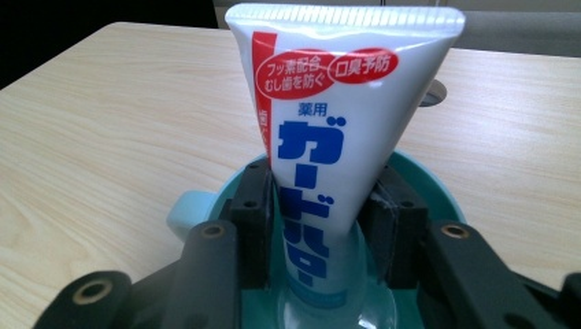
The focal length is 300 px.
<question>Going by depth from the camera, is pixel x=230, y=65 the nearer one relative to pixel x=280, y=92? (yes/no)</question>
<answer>no</answer>
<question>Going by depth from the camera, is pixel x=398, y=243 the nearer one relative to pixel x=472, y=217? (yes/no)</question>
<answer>yes</answer>
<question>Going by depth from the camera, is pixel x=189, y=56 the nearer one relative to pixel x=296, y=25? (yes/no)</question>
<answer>no</answer>
